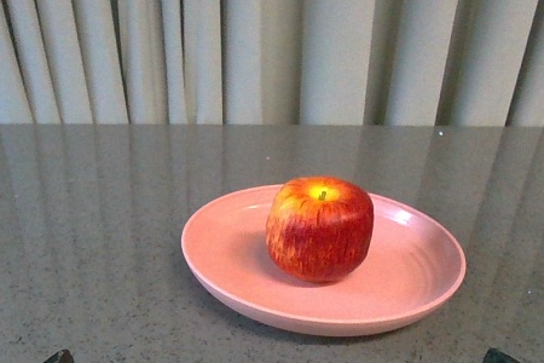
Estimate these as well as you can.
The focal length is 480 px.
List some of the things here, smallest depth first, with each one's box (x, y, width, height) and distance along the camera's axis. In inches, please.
- red apple: [266, 175, 108, 108], 11.6 in
- pink plate: [181, 185, 284, 151], 13.7 in

